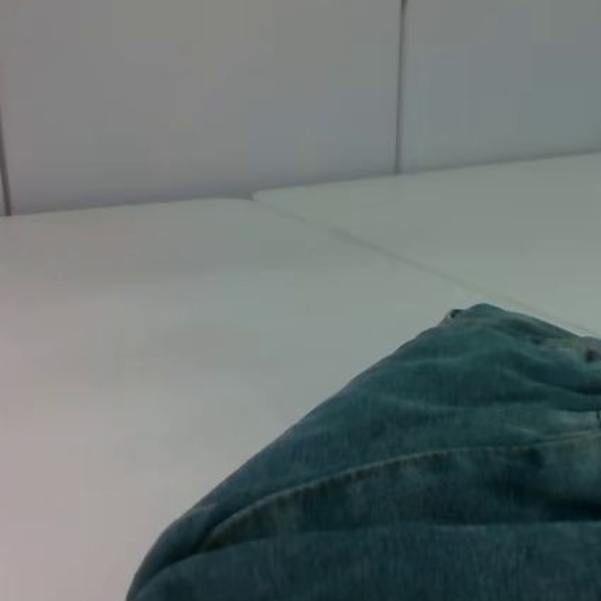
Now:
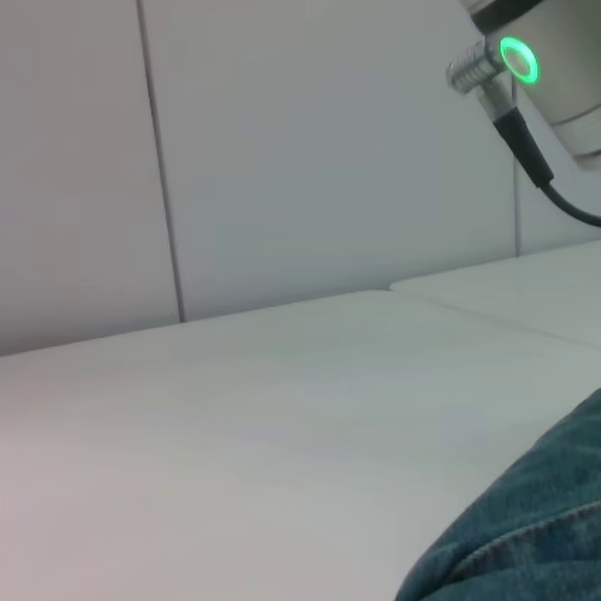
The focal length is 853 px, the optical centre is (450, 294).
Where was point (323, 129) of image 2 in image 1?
[181, 12]
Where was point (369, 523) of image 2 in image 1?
[152, 466]
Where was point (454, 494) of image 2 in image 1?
[258, 436]
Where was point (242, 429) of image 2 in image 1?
[38, 345]
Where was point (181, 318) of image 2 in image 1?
[7, 211]
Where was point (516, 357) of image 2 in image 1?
[367, 283]
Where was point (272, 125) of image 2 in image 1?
[121, 0]
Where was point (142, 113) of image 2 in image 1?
out of view
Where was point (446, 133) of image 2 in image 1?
[324, 32]
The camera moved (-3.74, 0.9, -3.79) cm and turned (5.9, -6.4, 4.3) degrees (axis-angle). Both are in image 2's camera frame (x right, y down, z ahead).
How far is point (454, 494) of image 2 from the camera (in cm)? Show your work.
In image 1: (258, 436)
Lens distortion: small
Corrected for the turn = (258, 436) rotated by (-5.9, 6.4, -4.3) degrees = (367, 535)
Disparity in x = 367 - 454 = -87 px
Pixels from centre = 367 - 450 = -83 px
Depth = (focal length · move right - pixels from centre · move ahead) / disparity = (853 · (-3.74) - (-83) · (-3.79)) / (-87) = (-3190.22 - 314.57) / (-87) = -3504.79 / (-87) = 40.3 cm
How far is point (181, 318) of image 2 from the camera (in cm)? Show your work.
In image 1: (7, 211)
Lens distortion: too large to triangulate
Depth by eye ≈ 78.1 cm
